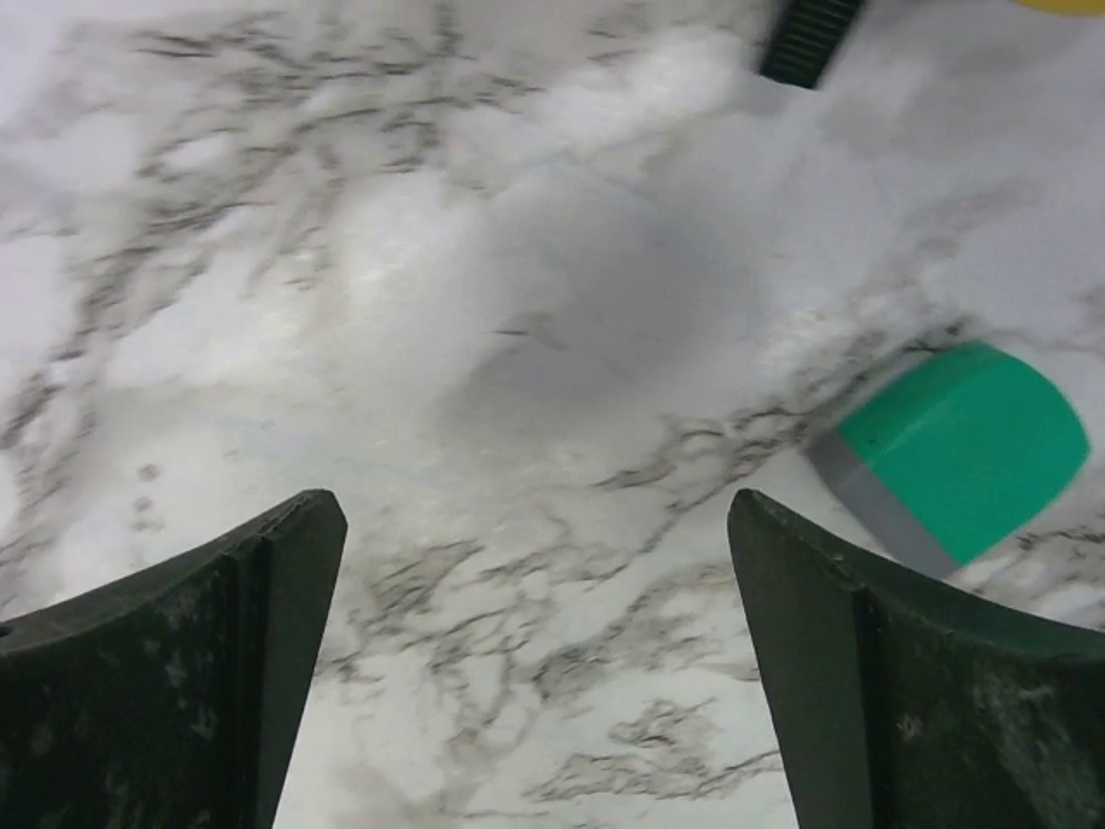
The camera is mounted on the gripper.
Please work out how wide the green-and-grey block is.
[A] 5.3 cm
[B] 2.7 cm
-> A
